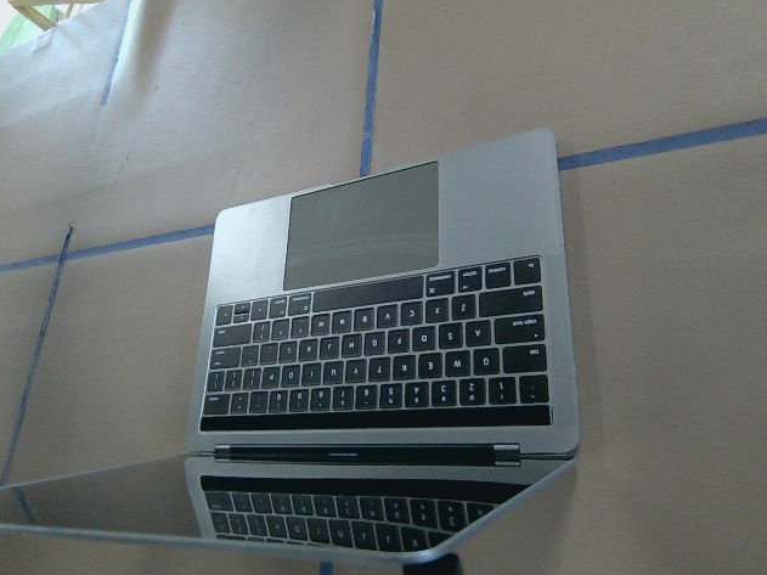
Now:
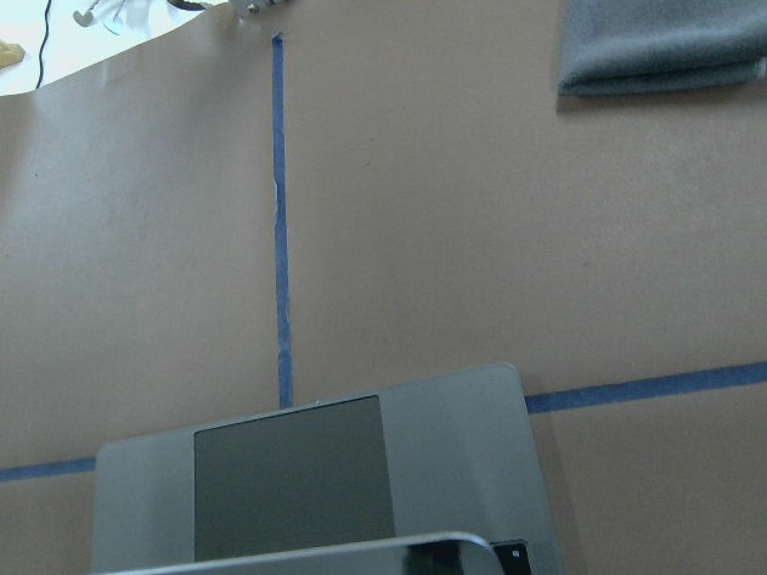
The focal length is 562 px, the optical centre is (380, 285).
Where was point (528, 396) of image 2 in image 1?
[561, 157]
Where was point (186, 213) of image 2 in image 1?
[300, 42]
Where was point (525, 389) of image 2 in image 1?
[559, 152]
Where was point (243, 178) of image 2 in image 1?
[348, 10]
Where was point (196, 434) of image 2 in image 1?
[292, 199]
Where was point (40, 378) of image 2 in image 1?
[177, 172]
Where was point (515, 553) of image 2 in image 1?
[531, 265]
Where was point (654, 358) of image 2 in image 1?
[673, 120]
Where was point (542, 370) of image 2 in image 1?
[576, 136]
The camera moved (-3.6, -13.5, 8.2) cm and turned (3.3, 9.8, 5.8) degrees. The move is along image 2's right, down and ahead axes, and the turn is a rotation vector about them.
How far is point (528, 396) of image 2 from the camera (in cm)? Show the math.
Same point in image 1: (561, 157)
Lens distortion: small
With the camera's turn undone = (561, 157) rotated by (-3.3, -9.8, -5.8) degrees = (447, 183)
Disparity in y = 183 - 396 = -213 px
Pixels from centre = 183 - 285 = -102 px
Depth = (focal length · move down - pixels from centre · move ahead) / disparity = (562 · (-13.5) - (-102) · 8.2) / (-213) = (-7587 - (-836.4)) / (-213) = -6750.6 / (-213) = 31.7 cm
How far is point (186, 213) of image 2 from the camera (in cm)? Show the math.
Same point in image 1: (300, 42)
Lens distortion: small
With the camera's turn undone = (300, 42) rotated by (-3.3, -9.8, -5.8) degrees = (178, 84)
Disparity in y = 84 - 213 = -129 px
Pixels from centre = 84 - 285 = -201 px
Depth = (focal length · move down - pixels from centre · move ahead) / disparity = (562 · (-13.5) - (-201) · 8.2) / (-129) = (-7587 - (-1648.2)) / (-129) = -5938.8 / (-129) = 46.0 cm
